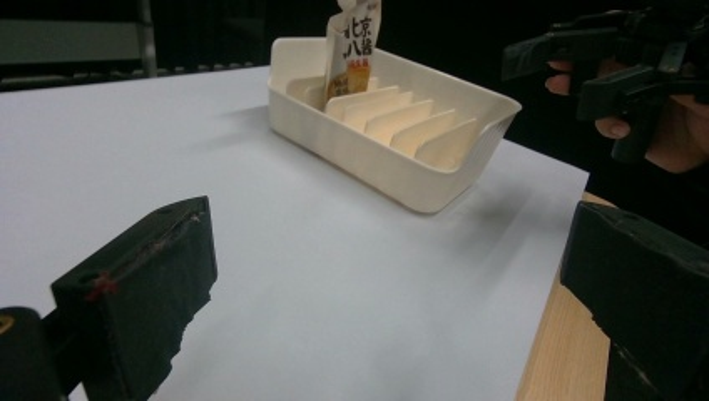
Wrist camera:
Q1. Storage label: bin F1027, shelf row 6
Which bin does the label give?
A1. Bin F1027

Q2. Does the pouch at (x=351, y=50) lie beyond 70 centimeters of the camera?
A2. No.

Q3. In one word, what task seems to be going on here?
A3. Sorting

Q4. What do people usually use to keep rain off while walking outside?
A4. An umbrella

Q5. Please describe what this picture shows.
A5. A dark gripper is held over a white tabletop where a cream-colored divided bin holds an upright printed packet, with a hand and another dark device at the right.

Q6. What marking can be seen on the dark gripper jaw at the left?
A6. It has a small red mark on it.

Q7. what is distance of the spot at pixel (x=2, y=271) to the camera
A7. 19.5 centimeters.

